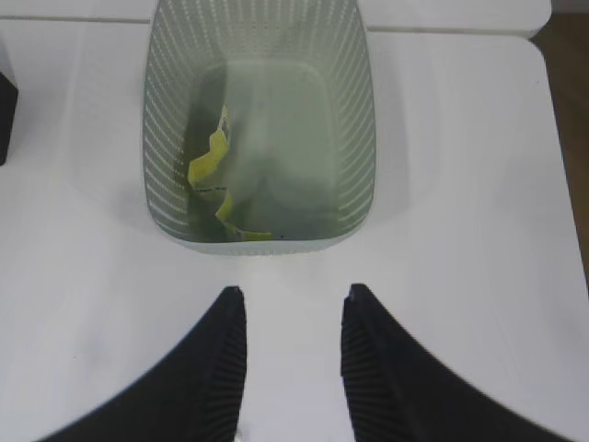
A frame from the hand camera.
1. Is the separation between the sage-green basket near (355, 138) and the camera under 73 cm?
yes
2. What is the Euclidean distance between the sage-green basket near (355, 138) and the point at (381, 394)? Round it.
28 cm
3. By what amount is the point at (451, 180) deeper than the point at (328, 244)? Round it.
11 cm
4. How much more remote from the camera is the point at (433, 157) than the point at (381, 394)? Round it.
31 cm
5. Does the point at (306, 364) fall at a range of less than 80 cm from the camera?
yes
6. Camera distance of the point at (406, 171)? Round it.
39 cm
